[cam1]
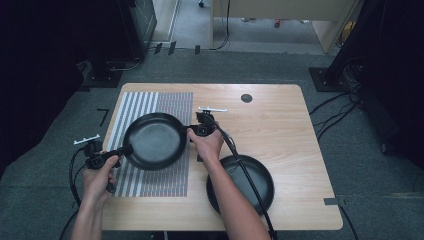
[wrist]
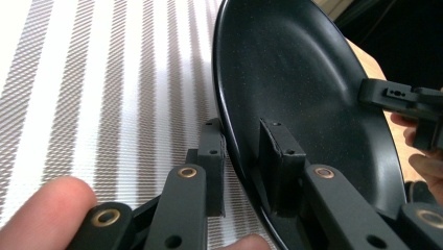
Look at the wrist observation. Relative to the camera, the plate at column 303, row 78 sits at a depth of 202 mm.
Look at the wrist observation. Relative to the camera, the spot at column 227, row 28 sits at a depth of 139 mm.
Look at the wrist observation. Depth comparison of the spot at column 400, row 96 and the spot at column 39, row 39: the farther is the spot at column 400, row 96.
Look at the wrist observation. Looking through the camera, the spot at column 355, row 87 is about 228 mm away.
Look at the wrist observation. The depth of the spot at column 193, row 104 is 182 mm.
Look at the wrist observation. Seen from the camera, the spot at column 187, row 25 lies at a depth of 218 mm.
